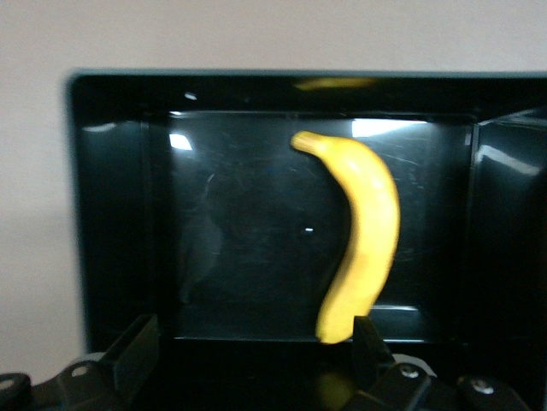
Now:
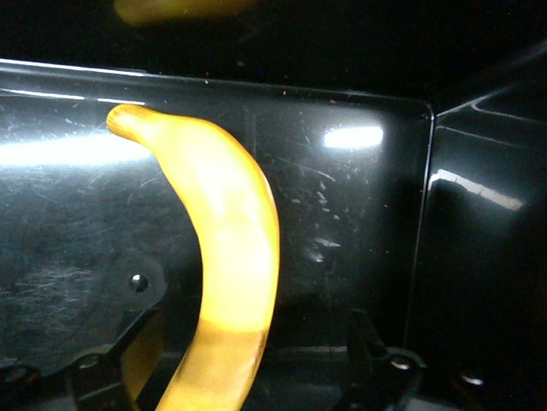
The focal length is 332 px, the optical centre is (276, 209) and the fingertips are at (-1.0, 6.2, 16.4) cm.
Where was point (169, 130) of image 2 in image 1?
[333, 146]
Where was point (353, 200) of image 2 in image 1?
[430, 176]
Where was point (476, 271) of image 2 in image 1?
[509, 213]
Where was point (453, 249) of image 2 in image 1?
[494, 199]
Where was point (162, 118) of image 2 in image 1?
[327, 139]
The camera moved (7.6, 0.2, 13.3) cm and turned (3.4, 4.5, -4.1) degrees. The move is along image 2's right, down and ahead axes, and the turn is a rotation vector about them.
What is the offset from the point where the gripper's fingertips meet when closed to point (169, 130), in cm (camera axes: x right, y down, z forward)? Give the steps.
Same point in image 1: (333, 146)
Lens distortion: small
Without the rotation = (333, 146) rotated by (-3.4, -4.5, 4.1) degrees = (310, 170)
Disparity in x = 310 - 169 = 141 px
Pixels from centre = 310 - 276 = 34 px
Depth = (focal length × move right - pixels from centre × move ahead) / disparity = (332 × 7.6 - 34 × 13.3) / 141 = (2523.2 - 452.2) / 141 = 2071 / 141 = 14.7 cm
Right of the camera = (x - centre x) × depth / focal length = (169 - 276) × 14.7 / 332 = -4.7 cm
Down from the camera = (y - centre y) × depth / focal length = (130 - 209) × 14.7 / 332 = -3.5 cm
From the fingertips = (right, down, depth) - fingertips = (-4.7, -3.5, 14.7) - (-1.0, 6.2, 16.4) = (-3.7, -9.7, -1.7) cm
Between the fingers? no
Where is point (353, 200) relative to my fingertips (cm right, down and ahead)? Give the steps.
Same point in image 1: (430, 176)
Lens distortion: small
Without the rotation = (430, 176) rotated by (-3.4, -4.5, 4.1) degrees = (400, 206)
Disparity in x = 400 - 353 = 47 px
Pixels from centre = 400 - 276 = 124 px
Depth = (focal length × move right - pixels from centre × move ahead) / disparity = (332 × 7.6 - 124 × 13.3) / 47 = (2523.2 - 1649.2) / 47 = 874 / 47 = 18.6 cm
Right of the camera = (x - centre x) × depth / focal length = (353 - 276) × 18.6 / 332 = 4.3 cm
Down from the camera = (y - centre y) × depth / focal length = (200 - 209) × 18.6 / 332 = -0.5 cm
From the fingertips = (right, down, depth) - fingertips = (4.3, -0.5, 18.6) - (-1.0, 6.2, 16.4) = (5.3, -6.7, 2.2) cm
Between the fingers? no
